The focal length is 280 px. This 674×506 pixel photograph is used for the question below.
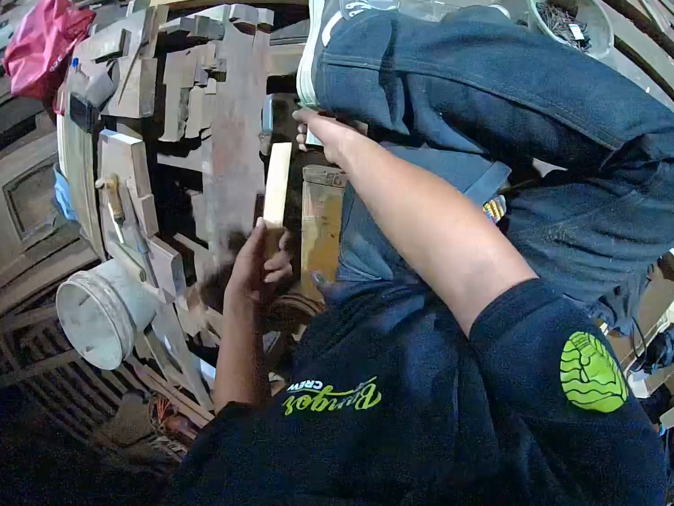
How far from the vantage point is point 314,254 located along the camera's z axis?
0.607 meters

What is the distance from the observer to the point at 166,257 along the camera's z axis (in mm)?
505

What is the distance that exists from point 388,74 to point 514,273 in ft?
0.719

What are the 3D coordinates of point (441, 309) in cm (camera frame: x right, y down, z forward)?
(9.7, 5.2, 24.4)

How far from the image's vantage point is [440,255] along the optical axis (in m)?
0.228

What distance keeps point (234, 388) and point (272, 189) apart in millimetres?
309

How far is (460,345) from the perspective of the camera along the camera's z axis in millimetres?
206

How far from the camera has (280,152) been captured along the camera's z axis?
0.379 m

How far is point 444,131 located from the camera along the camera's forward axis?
263 mm

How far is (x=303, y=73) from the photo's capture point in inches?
11.55

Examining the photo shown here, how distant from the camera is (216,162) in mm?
635

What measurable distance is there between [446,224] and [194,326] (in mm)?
935

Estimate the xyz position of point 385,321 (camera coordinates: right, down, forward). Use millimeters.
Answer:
(47, 66, 259)

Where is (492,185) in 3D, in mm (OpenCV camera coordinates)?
(177, -78, 275)

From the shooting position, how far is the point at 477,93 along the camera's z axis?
0.675 ft

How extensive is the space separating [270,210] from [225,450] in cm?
34.9

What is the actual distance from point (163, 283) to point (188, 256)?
0.233 metres
